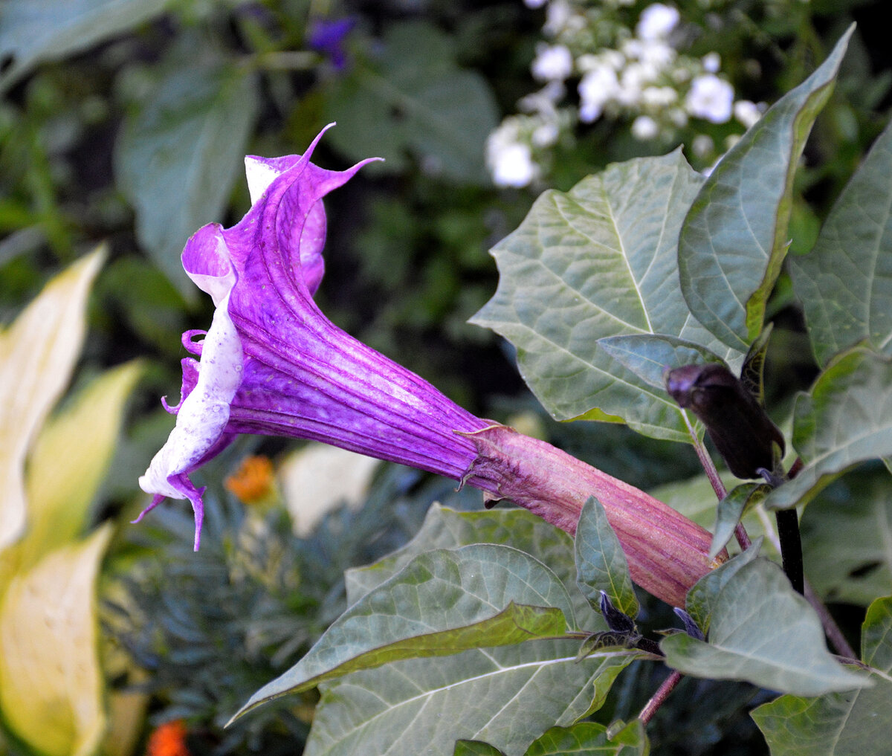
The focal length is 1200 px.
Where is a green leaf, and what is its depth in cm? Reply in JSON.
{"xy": [436, 613], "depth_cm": 32.0}
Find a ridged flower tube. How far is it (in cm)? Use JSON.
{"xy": [365, 389], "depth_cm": 33.5}
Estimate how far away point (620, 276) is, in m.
0.37
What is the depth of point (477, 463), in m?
0.34
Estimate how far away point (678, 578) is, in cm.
32.9
